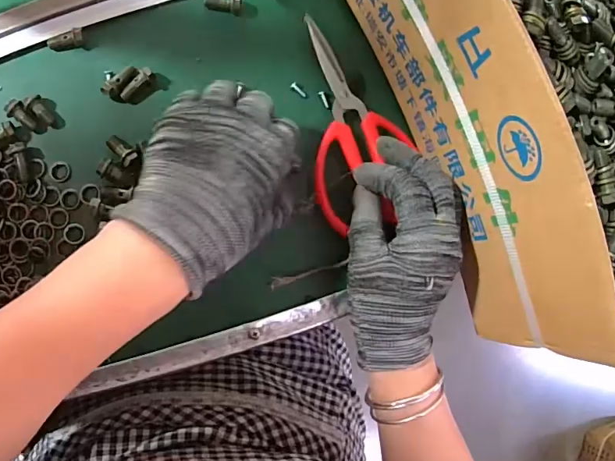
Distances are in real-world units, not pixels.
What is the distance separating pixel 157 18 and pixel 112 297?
22.6cm

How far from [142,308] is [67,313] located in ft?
0.127

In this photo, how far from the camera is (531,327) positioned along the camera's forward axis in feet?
0.951

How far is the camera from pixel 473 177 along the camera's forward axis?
30.3cm

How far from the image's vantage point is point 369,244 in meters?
0.312

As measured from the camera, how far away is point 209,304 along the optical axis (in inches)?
13.52

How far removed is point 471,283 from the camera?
1.151 feet

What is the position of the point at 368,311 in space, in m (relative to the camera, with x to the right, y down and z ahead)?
(0.040, 0.050, 0.304)

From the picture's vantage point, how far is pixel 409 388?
1.005 feet

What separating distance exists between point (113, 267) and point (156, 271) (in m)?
0.022

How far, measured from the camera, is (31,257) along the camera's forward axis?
288 millimetres

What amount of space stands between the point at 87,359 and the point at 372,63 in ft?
0.999

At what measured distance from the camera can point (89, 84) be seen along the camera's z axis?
0.319m

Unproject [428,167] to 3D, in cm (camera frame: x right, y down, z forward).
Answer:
(8.2, -4.0, 31.0)

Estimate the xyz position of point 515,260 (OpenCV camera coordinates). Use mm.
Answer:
(135, 18, 285)

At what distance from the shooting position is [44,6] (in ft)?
1.004
